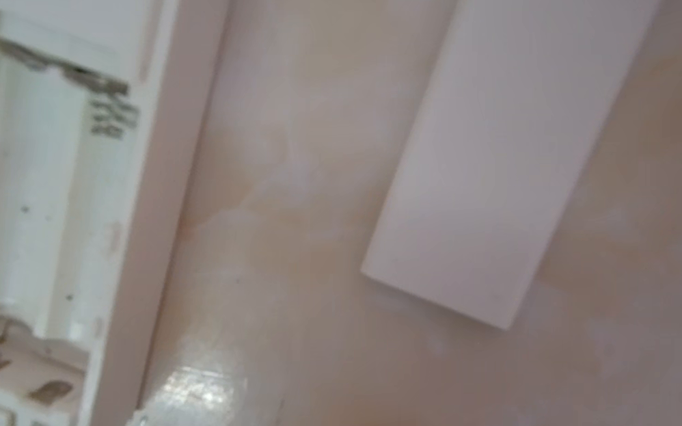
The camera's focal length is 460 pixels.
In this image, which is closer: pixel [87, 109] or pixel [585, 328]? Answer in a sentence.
Pretty sure it's pixel [87, 109].
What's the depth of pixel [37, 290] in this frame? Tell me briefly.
2.8 inches.
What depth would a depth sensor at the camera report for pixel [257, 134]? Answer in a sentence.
I'd estimate 3.3 inches.
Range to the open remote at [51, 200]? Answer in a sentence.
The open remote at [51, 200] sits about 2.7 inches away.
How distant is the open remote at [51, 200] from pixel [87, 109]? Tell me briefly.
Best guess: 0.6 inches.
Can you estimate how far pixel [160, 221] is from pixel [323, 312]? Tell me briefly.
1.3 inches or so.
